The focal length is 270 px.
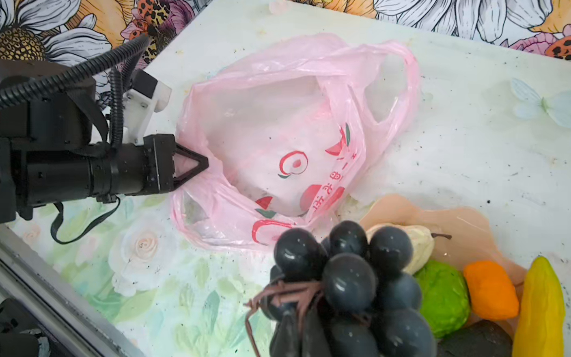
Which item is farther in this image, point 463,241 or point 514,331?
point 463,241

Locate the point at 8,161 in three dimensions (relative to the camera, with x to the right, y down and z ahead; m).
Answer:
(-0.229, -0.014, 0.240)

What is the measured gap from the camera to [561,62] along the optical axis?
1.494 ft

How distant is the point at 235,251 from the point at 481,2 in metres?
0.587

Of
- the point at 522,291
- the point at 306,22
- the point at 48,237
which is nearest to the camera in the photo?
the point at 522,291

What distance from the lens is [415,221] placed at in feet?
1.107

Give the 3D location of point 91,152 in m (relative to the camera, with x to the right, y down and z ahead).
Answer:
(-0.200, -0.026, 0.293)

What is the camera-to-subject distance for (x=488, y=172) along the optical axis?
39.3cm

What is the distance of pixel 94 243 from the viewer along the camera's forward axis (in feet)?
1.512

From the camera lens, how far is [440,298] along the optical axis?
0.270m

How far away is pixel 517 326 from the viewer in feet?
0.826

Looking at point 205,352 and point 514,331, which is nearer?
point 514,331

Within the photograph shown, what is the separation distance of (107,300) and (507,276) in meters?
0.517

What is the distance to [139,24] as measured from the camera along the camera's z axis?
67.1cm

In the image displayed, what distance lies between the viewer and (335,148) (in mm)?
459

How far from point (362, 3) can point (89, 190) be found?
59.9 centimetres

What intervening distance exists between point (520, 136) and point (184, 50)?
692mm
